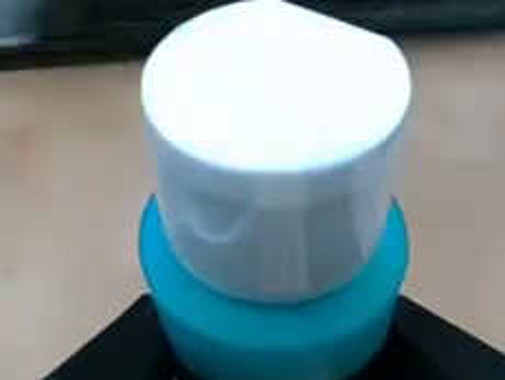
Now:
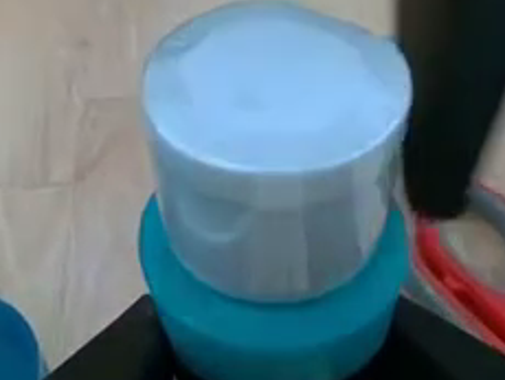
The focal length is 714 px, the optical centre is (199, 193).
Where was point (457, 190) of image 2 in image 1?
moved
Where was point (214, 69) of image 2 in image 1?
moved
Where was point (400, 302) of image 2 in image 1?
on the gripper
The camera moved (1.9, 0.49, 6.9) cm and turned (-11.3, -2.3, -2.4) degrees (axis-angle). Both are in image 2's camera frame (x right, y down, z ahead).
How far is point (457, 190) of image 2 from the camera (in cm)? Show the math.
Match in image 1: it moved, so can't triangulate
Depth ~ 7.4 cm
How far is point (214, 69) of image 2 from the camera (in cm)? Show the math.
Match in image 1: it moved, so can't triangulate
Depth ~ 6.9 cm
